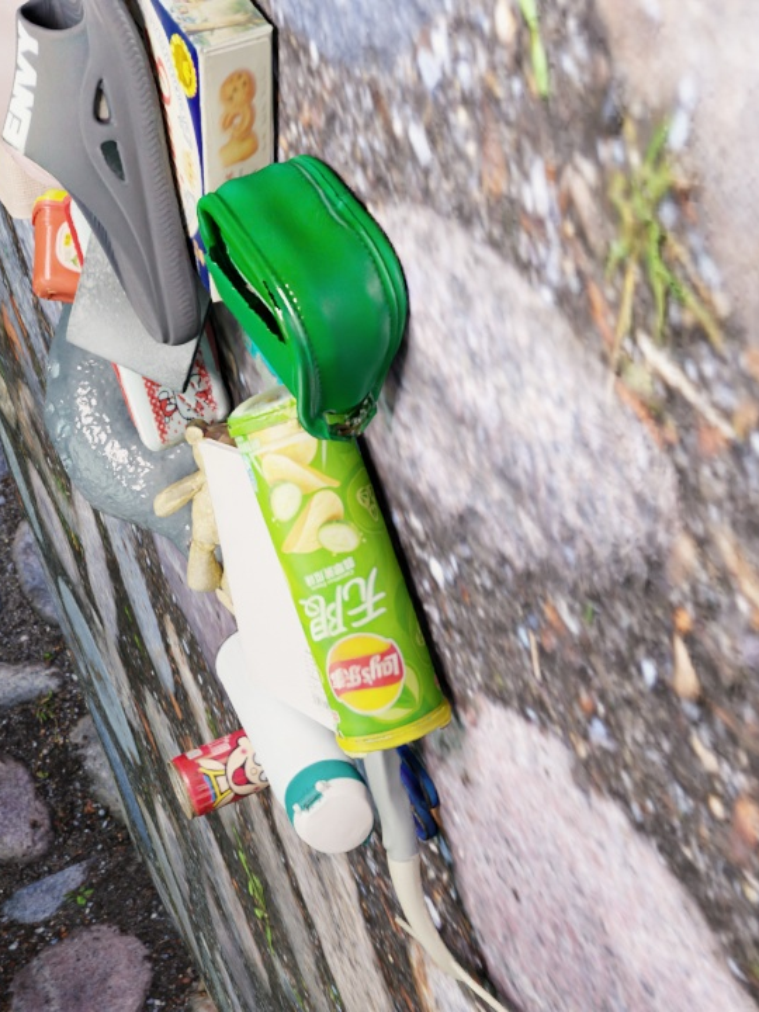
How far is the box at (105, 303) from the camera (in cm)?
96.0
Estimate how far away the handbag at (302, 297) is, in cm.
68.2
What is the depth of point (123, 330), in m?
0.886
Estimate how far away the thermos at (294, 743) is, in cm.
100.3
